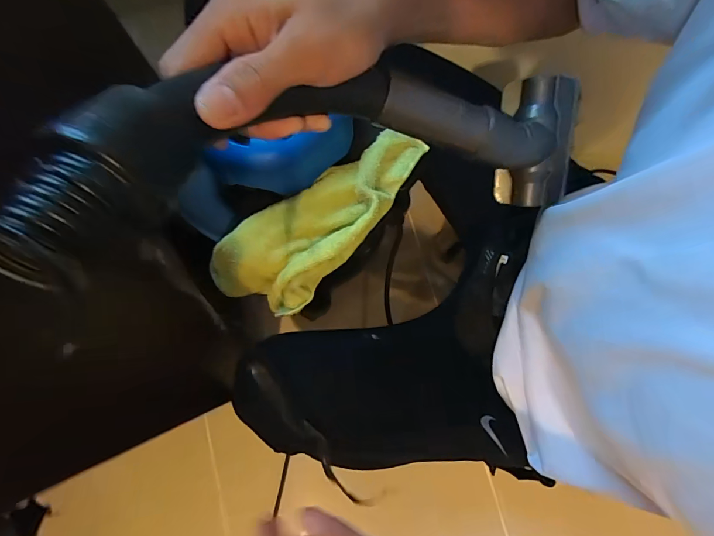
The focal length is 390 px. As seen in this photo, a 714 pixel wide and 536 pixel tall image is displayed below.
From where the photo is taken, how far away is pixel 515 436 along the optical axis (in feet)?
1.491

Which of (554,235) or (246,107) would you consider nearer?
(246,107)

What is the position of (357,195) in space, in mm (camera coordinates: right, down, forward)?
(1, -83, 444)

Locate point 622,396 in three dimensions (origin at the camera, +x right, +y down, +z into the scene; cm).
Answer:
(17.0, 8.2, 24.8)

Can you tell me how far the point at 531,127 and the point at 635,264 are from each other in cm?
14.9

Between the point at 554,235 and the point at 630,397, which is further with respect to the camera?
the point at 554,235

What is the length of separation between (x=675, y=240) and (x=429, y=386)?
316 mm

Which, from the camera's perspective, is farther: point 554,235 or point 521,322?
point 521,322

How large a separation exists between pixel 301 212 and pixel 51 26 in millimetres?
383

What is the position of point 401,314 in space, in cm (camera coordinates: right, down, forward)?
(9.2, 9.7, 80.5)

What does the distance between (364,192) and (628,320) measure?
27.6 centimetres

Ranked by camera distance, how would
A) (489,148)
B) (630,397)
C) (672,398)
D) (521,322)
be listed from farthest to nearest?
1. (521,322)
2. (489,148)
3. (630,397)
4. (672,398)

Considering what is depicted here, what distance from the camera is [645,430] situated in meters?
0.229

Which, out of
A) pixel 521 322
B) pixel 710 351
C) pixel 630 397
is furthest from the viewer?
pixel 521 322

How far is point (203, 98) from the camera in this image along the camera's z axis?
178 mm

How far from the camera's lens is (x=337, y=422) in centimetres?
45.0

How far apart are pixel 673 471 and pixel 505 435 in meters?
0.259

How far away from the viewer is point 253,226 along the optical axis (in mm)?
439

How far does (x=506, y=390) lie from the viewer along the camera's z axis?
42.3cm

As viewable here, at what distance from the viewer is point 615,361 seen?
25.4 centimetres

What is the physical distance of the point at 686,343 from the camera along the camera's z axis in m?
0.197

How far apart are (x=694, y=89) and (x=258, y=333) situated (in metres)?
0.700

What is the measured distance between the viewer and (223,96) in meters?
0.182
